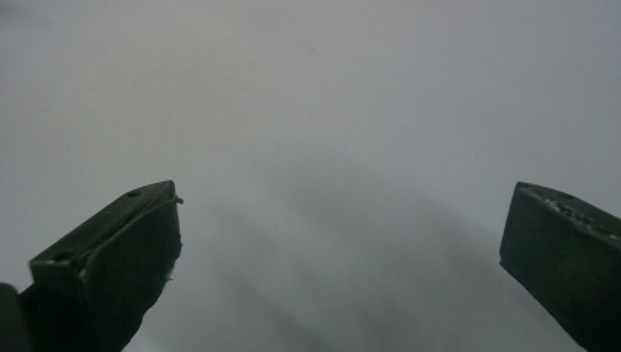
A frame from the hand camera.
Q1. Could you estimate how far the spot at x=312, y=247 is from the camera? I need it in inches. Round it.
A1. 6in

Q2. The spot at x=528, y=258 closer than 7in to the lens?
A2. yes

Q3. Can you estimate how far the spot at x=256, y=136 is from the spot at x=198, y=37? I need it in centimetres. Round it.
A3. 11cm

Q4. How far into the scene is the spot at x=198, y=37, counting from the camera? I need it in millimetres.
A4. 241mm

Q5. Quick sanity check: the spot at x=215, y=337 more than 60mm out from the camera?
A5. yes

